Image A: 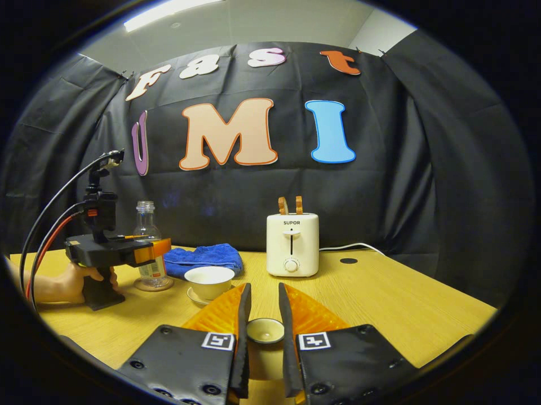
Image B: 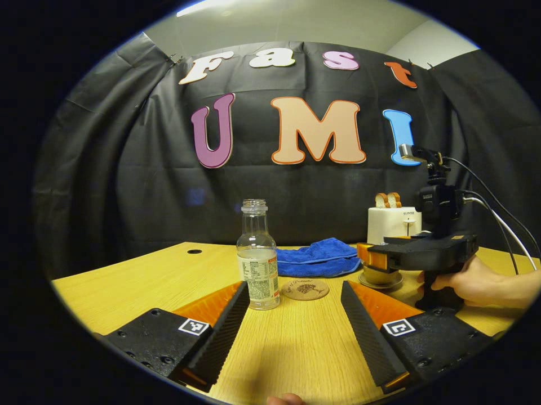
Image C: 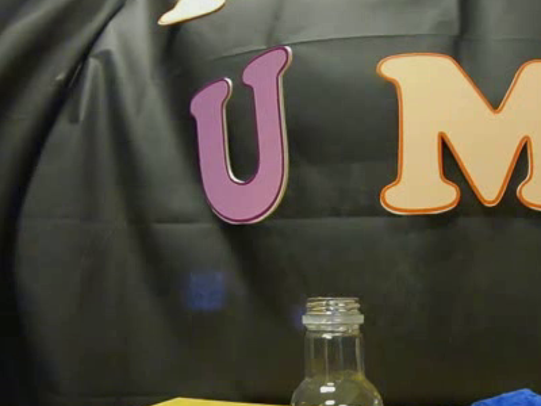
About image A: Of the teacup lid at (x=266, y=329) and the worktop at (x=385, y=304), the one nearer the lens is the teacup lid.
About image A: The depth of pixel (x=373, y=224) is 24 inches.
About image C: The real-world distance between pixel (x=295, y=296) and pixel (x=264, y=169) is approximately 10 inches.
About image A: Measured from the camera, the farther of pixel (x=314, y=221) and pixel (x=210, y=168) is pixel (x=210, y=168).
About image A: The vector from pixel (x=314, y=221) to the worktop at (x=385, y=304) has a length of 10 inches.
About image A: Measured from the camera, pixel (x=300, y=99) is 25 inches away.
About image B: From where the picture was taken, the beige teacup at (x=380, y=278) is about 10 inches away.
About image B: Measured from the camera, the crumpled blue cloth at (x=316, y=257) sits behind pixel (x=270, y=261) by 7 inches.
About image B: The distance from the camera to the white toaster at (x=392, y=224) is 15 inches.
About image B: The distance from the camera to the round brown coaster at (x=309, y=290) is 12 inches.
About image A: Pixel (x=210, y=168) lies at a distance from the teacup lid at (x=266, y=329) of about 26 inches.
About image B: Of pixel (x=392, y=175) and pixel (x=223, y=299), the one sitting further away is pixel (x=392, y=175).
